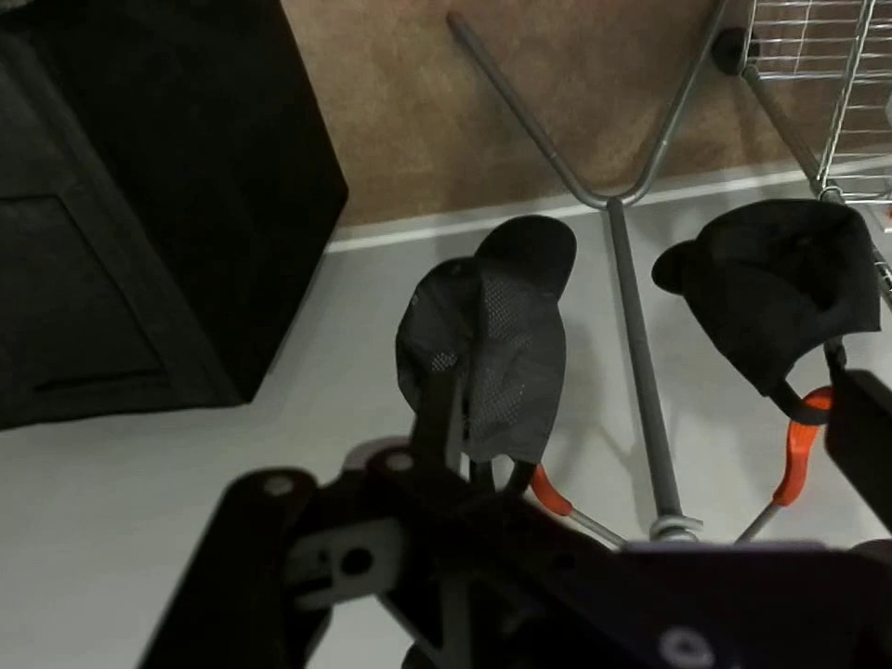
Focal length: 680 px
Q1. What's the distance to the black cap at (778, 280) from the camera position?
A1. 54.9 cm

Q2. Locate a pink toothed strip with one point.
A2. can't see any pink toothed strip

